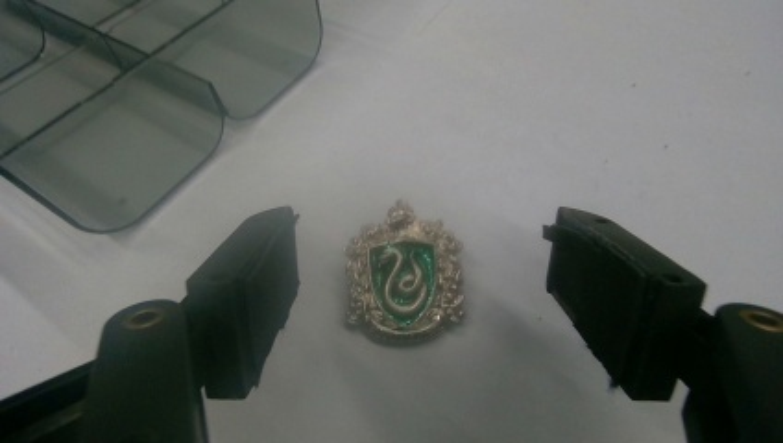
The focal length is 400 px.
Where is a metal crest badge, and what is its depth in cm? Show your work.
Position in the image: (403, 272)
Edges: (348, 273), (460, 269)
Size in pixels = √((460 − 348)² + (273 − 269)²) = 112 px
Physical size ≈ 3.4 cm
Distance from the camera = focal length × physical size ÷ size in pixels = 400 × 3.4 ÷ 112 = 12.1 cm
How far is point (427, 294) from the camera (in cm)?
11.5
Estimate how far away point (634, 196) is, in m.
0.137
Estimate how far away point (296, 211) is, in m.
0.137
